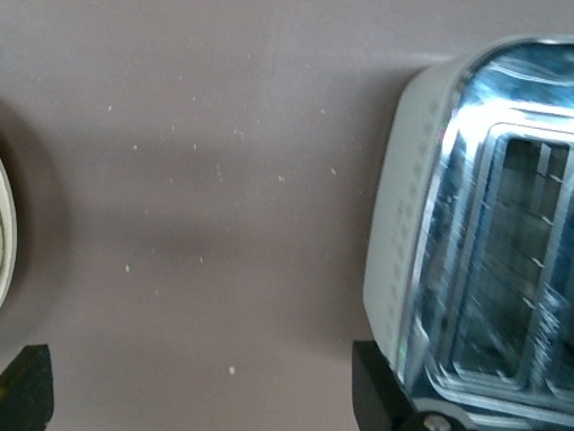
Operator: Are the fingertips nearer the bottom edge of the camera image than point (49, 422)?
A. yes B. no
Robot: B. no
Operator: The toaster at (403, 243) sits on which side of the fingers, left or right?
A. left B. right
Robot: B. right
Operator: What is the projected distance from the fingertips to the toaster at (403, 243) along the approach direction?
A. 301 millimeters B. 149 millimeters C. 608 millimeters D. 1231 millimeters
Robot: B. 149 millimeters
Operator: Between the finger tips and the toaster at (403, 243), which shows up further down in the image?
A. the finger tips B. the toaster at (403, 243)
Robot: A. the finger tips
